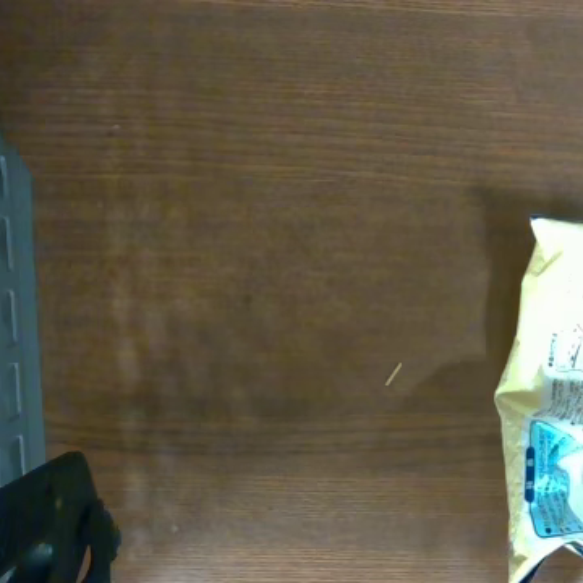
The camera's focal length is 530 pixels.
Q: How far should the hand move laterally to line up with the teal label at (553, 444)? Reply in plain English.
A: With respect to the gripper tips, the lateral displacement of the teal label at (553, 444) is 4.1 in to the right.
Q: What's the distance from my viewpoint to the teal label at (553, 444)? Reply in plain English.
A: The teal label at (553, 444) is at a depth of 11.0 in.
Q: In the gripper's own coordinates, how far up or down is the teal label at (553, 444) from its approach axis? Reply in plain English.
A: The up/down offset of the teal label at (553, 444) from the tool axis, in the tool frame, is 4.9 in down.
